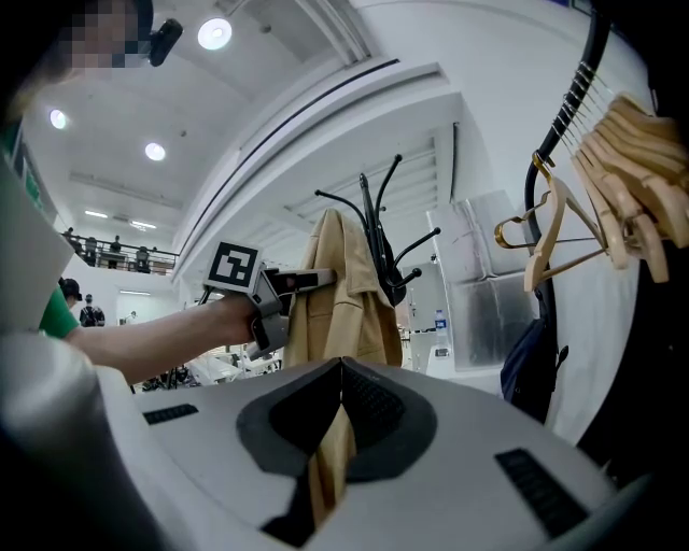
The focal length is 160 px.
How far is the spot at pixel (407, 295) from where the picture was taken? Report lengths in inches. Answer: Around 39.2 in
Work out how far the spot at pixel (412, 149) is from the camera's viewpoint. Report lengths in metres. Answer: Around 1.202 m
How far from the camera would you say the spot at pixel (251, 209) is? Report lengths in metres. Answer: Around 1.428 m
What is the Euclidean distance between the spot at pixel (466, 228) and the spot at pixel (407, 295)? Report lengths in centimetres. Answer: Around 55.8 cm
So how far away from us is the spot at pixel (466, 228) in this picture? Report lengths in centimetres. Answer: Around 53.7 cm
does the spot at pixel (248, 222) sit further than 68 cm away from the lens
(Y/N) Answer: Y
